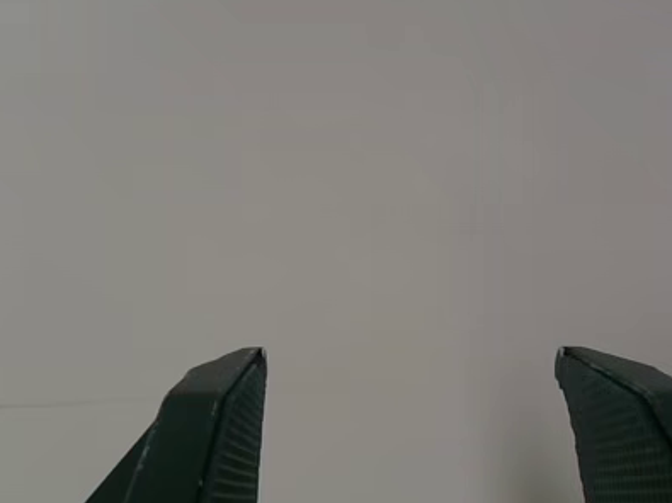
### Please determine how far apart pixel (177,478) and pixel (230,364) are. In cm, please. Say it as you would aloud.
Two centimetres.

### What depth would a depth sensor at the camera report for pixel (177,478)? In cm, please. Say it as you would aloud.
Six centimetres.

### Find the distance between pixel (191,434) and pixel (252,350). In cm, please. Say it as you would aloud.
Two centimetres.

### which of pixel (252,350) and pixel (191,434) does the camera see from farther away
Pixel (252,350).

